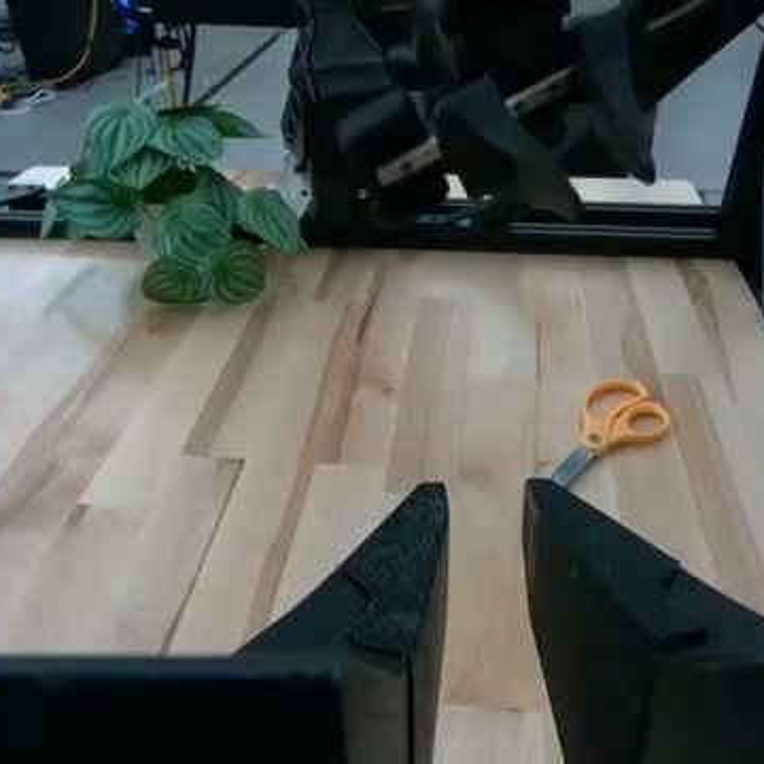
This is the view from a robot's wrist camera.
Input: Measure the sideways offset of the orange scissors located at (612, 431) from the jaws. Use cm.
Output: 10.7 cm right
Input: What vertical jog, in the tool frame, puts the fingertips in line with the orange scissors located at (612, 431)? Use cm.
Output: 11.7 cm down
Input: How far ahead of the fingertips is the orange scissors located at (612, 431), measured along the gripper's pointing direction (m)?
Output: 0.298 m
